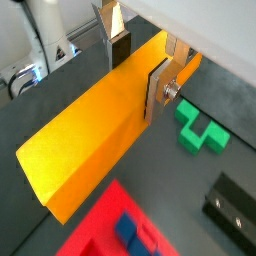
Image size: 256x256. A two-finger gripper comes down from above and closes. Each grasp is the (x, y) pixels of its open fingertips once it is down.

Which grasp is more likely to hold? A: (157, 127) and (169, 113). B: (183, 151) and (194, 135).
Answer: B

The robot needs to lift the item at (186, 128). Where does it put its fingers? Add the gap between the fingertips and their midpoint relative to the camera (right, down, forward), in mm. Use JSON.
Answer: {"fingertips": [[198, 132], [224, 156]], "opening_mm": 87, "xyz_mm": [260, 34, 469]}

